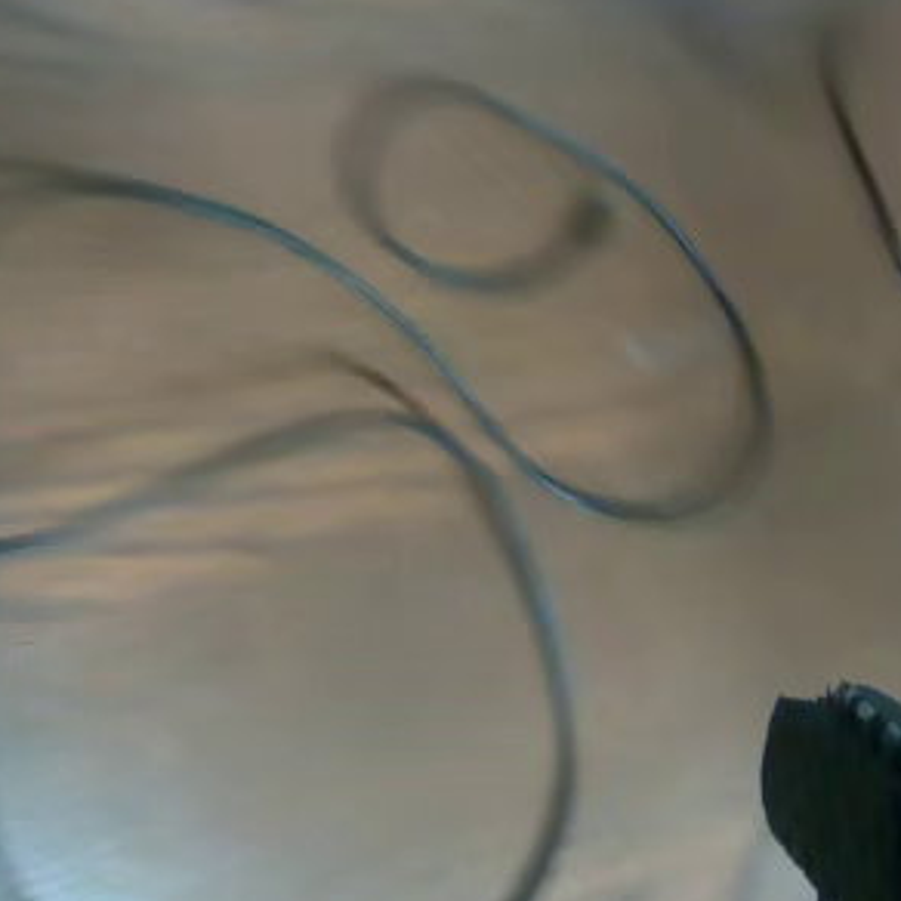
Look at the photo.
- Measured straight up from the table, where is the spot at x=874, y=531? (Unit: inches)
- 0.0 in
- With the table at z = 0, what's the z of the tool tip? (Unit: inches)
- 11.0 in
